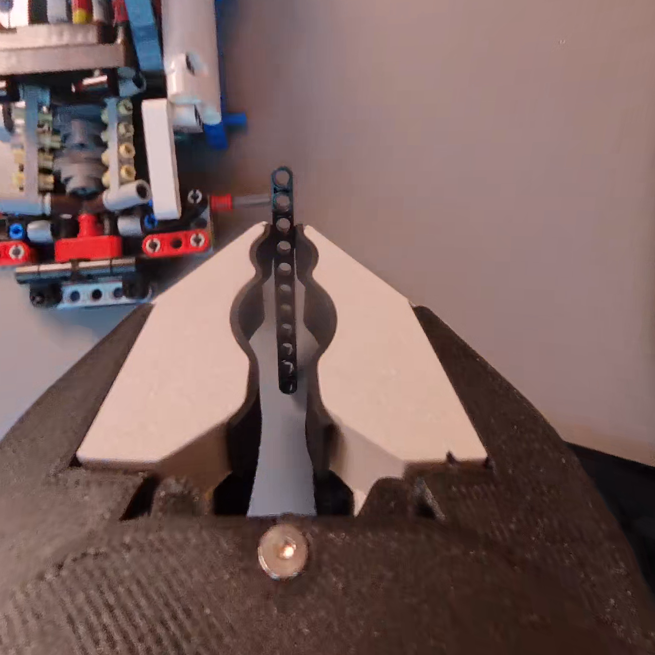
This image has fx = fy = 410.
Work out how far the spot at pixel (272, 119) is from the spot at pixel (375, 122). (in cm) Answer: Approx. 4.6 cm
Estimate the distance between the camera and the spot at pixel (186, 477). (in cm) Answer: Approx. 6.7 cm
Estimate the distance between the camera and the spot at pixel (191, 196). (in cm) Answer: Approx. 14.3 cm
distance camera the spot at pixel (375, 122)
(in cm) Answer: Approx. 17.7 cm
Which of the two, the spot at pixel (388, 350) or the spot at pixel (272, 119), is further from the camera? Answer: The spot at pixel (272, 119)
